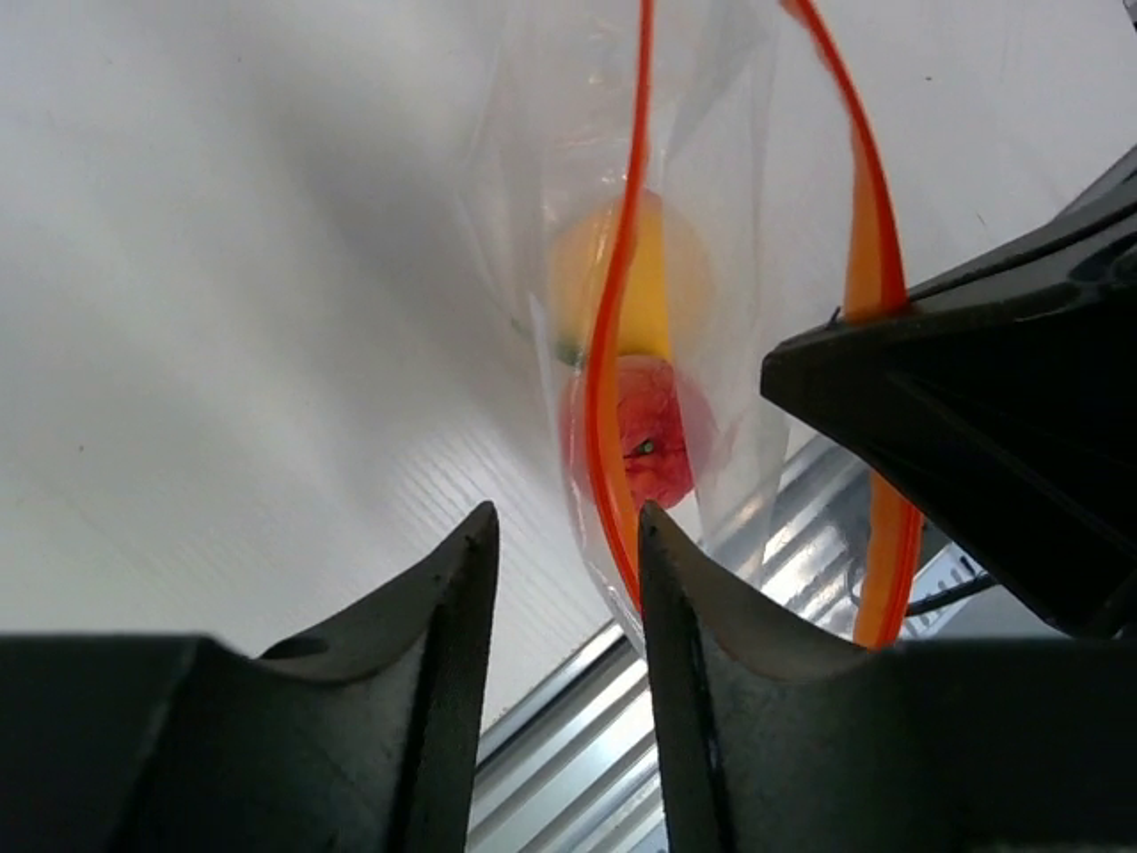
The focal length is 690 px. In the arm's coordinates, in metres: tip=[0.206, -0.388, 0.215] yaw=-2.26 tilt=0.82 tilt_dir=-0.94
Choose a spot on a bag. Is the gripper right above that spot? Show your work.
Bag: pixel (661, 244)
Spot straight below the gripper: (461, 426)
Gap right in the picture ~ 0.105 m
Gap up in the picture ~ 0.091 m
Picture right, in the arm's axes = (cos(yaw), sin(yaw)) = (cos(-2.26), sin(-2.26)) = (-0.636, -0.772)
Picture up, in the arm's axes = (-sin(yaw), cos(yaw)) = (0.772, -0.636)
Move = gap right * picture right + gap up * picture up = 0.105 * (-0.636, -0.772) + 0.091 * (0.772, -0.636) = (0.003, -0.139) m
New position = tip + move = (0.206, -0.388) + (0.003, -0.139) = (0.209, -0.527) m
Distance to move = sqrt(0.003**2 + (-0.139)**2) = 0.139 m
Lined up (within 0.02 m)? 0.139 >= 0.02, so no
